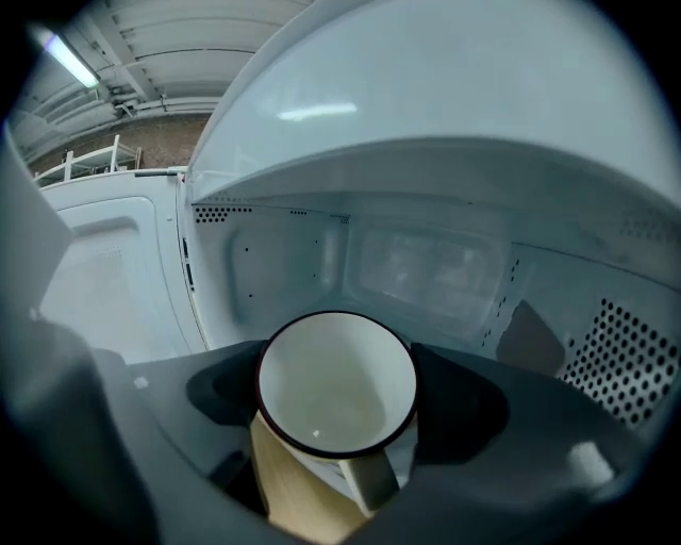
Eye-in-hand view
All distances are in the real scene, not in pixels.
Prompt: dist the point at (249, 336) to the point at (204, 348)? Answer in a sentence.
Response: distance from the point at (249, 336) to the point at (204, 348) is roughly 2 inches

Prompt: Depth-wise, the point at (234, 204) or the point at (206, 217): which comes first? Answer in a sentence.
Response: Looking at the point at (234, 204) and the point at (206, 217), the camera sits closer to the point at (206, 217).

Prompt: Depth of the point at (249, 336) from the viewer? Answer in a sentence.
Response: The point at (249, 336) lies at roughly 7 inches from the camera.

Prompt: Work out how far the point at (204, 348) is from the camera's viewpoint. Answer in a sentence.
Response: From the viewpoint of this photo, the point at (204, 348) is 6 inches away.

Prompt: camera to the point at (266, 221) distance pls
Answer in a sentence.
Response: The camera sees the point at (266, 221) at a depth of 7 inches.

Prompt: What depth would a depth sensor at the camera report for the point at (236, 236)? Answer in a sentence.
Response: Seen from the camera, the point at (236, 236) lies at a depth of 6 inches.

